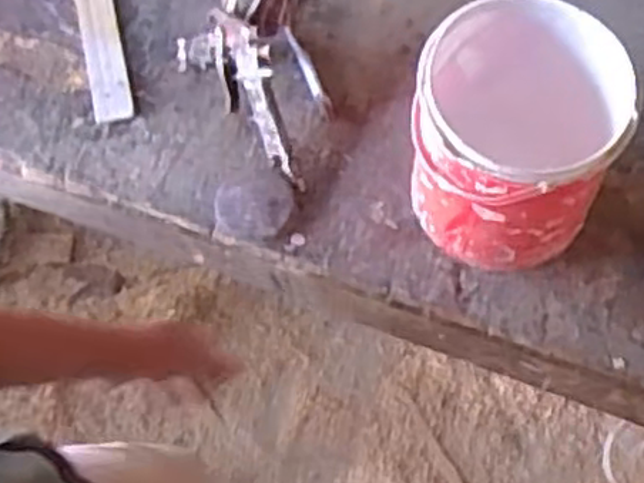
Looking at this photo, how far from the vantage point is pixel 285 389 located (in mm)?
1685

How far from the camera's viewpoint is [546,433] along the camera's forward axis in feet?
5.355

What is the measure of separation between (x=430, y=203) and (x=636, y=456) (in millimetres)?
958

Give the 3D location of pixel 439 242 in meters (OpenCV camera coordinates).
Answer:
(0.115, 0.001, 0.911)

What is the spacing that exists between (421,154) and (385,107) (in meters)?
0.193

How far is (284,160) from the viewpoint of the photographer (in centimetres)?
94.7

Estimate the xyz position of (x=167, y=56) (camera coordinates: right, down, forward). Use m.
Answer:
(-0.167, -0.201, 1.037)

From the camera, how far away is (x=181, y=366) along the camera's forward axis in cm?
79.9

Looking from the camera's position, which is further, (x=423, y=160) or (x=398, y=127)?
(x=398, y=127)

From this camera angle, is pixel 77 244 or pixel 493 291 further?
pixel 77 244

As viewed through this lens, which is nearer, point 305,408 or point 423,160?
point 423,160

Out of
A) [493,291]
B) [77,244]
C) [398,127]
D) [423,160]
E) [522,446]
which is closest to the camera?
[423,160]

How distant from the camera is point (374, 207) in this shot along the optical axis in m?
0.940

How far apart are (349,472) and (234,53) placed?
2.990ft

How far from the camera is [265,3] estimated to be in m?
0.944

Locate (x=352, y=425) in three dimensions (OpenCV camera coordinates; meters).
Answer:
(0.055, 0.325, 1.659)

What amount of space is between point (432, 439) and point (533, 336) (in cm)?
80.6

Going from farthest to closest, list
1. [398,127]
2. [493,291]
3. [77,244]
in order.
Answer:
1. [77,244]
2. [398,127]
3. [493,291]

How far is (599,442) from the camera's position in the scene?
5.311 ft

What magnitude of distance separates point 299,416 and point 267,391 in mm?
75

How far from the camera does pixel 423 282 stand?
0.908m

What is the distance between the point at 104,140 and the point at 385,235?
31.0 centimetres

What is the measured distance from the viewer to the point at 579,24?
794 millimetres
